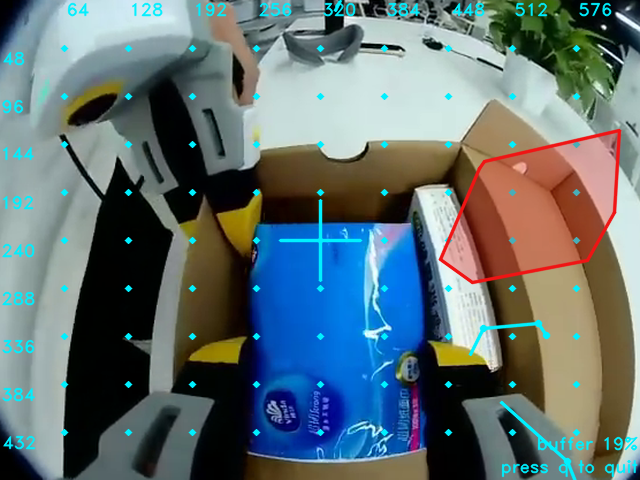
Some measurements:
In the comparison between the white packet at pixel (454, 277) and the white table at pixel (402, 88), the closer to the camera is the white packet.
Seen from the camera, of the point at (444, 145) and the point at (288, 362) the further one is the point at (444, 145).
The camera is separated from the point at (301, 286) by 4.7 inches.
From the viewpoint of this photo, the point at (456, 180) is 5.3 inches away.
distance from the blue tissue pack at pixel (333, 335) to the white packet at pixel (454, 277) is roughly 2.6 inches
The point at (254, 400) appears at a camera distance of 3.6 inches.
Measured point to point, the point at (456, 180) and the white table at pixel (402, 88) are 12.7 inches apart.
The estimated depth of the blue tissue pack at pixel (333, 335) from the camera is 4.2 inches.
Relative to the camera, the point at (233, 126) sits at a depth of 3.8 inches.
